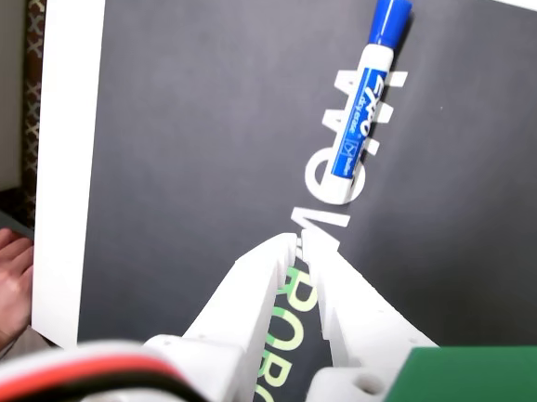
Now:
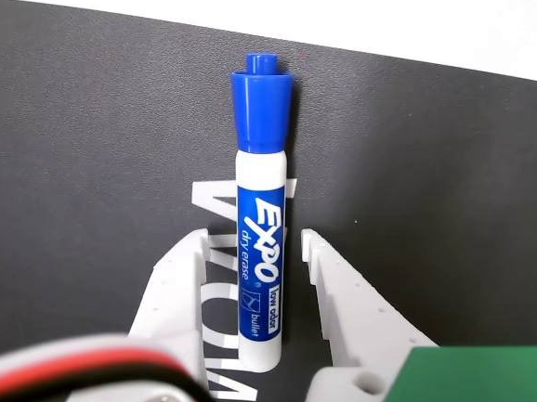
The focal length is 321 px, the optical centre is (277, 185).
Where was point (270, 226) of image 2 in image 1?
[378, 96]
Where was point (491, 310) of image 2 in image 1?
[523, 191]
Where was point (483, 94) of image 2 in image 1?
[529, 28]
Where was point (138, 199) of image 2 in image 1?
[292, 85]
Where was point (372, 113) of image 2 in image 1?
[457, 35]
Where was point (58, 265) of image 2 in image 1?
[227, 128]
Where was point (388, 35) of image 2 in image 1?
out of view
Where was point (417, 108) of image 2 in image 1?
[486, 34]
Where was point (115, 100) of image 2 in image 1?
[298, 19]
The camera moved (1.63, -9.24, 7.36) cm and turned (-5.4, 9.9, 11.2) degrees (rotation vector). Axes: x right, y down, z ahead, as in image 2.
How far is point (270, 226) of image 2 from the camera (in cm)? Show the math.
Same point in image 1: (378, 96)
Lens distortion: small
Corrected for the turn = (378, 96) rotated by (5.4, -9.9, -11.2) degrees = (300, 53)
Disparity in y = 53 − 226 = -173 px
Pixels from centre = 53 − 185 = -132 px
Depth = (focal length × move down − pixels from centre × move ahead) ÷ disparity = (321 × (-9.24) − (-132) × 7.36) ÷ (-173) = (-2966.04 − (-971.52)) ÷ (-173) = -1994.52 ÷ (-173) = 11.5 cm
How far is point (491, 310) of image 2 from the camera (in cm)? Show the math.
Same point in image 1: (523, 191)
Lens distortion: small
Corrected for the turn = (523, 191) rotated by (5.4, -9.9, -11.2) degrees = (441, 123)
Disparity in y = 123 − 310 = -187 px
Pixels from centre = 123 − 185 = -62 px
Depth = (focal length × move down − pixels from centre × move ahead) ÷ disparity = (321 × (-9.24) − (-62) × 7.36) ÷ (-187) = (-2966.04 − (-456.32)) ÷ (-187) = -2509.72 ÷ (-187) = 13.4 cm
